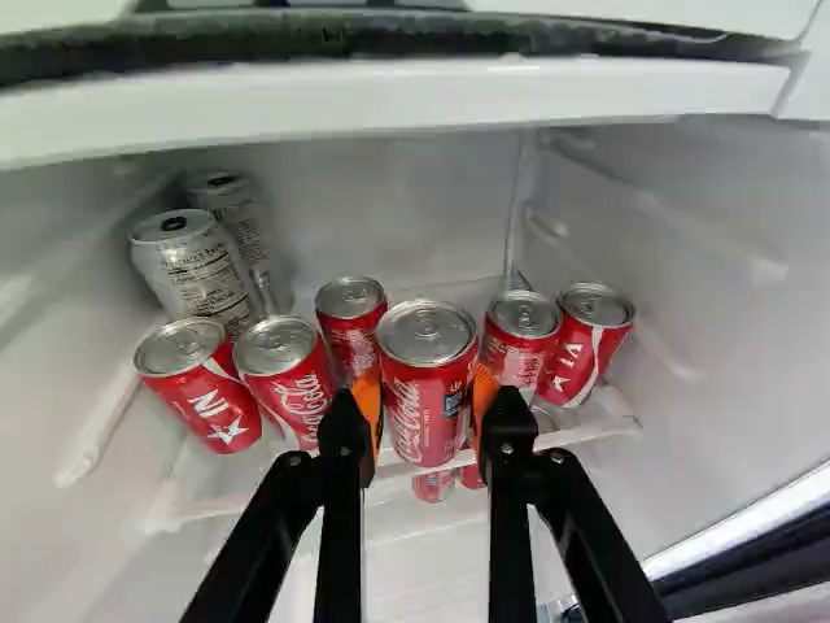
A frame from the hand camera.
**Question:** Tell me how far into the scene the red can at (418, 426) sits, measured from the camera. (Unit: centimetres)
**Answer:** 17.7 cm, roughly.

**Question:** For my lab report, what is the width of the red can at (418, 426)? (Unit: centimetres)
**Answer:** It measures about 4.6 cm.

